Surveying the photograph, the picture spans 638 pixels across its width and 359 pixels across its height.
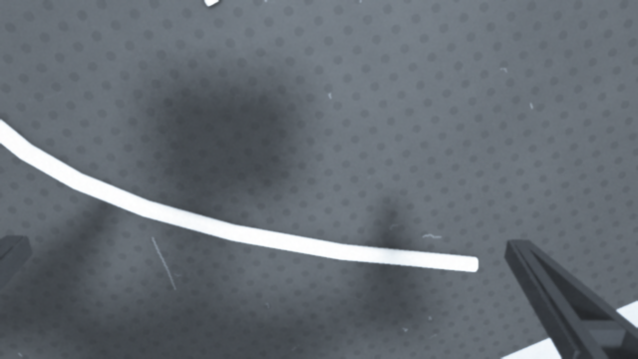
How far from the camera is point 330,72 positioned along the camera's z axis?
208mm

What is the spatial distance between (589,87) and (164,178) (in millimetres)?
186

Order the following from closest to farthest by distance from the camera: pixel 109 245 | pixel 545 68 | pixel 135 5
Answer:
1. pixel 135 5
2. pixel 545 68
3. pixel 109 245

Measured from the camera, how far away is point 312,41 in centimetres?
20.2

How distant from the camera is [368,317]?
26.6 centimetres

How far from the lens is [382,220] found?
0.791ft

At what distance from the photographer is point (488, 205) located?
0.24 m

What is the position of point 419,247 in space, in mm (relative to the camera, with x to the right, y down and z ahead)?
(48, 33, 249)

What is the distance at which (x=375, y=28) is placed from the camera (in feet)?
0.66

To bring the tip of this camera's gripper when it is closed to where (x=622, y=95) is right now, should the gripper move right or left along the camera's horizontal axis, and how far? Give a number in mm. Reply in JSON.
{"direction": "right", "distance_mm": 142}

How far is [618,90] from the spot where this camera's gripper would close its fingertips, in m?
0.18

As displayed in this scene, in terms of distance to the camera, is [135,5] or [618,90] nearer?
[135,5]

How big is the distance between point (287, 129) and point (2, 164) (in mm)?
119

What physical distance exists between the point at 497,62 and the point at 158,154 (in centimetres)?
14.6

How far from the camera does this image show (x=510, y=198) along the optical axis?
0.792 feet

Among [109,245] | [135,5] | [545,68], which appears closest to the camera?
[135,5]

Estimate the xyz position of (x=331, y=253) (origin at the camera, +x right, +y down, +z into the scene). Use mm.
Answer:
(6, 34, 239)

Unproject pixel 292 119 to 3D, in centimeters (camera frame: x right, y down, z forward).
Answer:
(-1.1, -2.5, 21.6)

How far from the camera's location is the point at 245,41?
0.657ft

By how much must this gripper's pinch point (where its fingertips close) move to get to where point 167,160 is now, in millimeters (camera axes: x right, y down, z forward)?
(-53, -23, 104)

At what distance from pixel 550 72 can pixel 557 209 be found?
0.225 feet

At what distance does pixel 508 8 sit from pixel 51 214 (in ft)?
0.69

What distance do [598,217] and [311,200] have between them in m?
0.14

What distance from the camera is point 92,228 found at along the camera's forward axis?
0.23 meters
